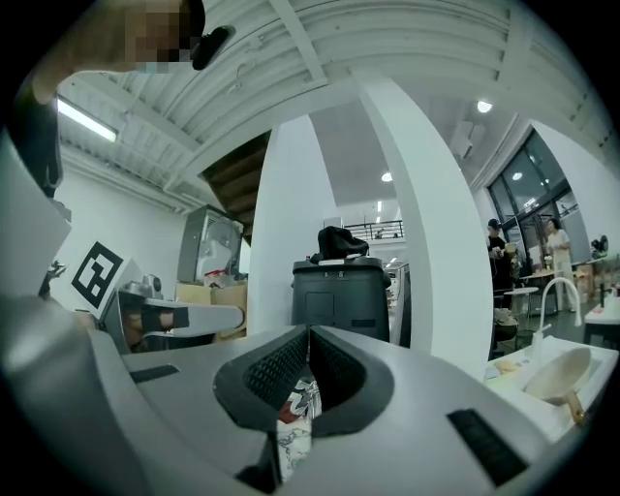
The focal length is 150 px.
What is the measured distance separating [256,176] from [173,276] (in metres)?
2.451

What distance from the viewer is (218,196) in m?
1.960

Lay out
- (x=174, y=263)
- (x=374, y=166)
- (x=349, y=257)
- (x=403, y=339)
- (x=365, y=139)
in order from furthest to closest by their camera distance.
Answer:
1. (x=374, y=166)
2. (x=365, y=139)
3. (x=174, y=263)
4. (x=403, y=339)
5. (x=349, y=257)

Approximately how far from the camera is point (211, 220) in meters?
1.369

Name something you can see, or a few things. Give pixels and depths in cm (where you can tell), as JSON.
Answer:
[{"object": "faucet", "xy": [539, 344]}, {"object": "dark bin", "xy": [340, 286], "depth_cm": 71.7}]

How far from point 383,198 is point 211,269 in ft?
21.398

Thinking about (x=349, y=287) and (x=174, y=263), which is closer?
(x=349, y=287)

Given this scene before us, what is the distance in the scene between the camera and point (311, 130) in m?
2.092

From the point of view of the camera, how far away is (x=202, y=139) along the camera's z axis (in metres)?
1.313

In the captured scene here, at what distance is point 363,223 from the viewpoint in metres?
6.117

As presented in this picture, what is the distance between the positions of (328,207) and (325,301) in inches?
86.95

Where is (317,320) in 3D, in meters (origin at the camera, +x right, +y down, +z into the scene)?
(0.037, 0.357, 0.712)

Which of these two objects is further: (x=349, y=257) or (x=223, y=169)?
(x=223, y=169)

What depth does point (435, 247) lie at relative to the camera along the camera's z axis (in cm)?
33.3

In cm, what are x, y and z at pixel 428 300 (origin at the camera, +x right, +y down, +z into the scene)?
(33.8, 14.3, 33.9)

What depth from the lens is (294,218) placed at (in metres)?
1.291

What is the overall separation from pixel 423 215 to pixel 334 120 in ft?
14.282

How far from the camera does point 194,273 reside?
117.1 cm
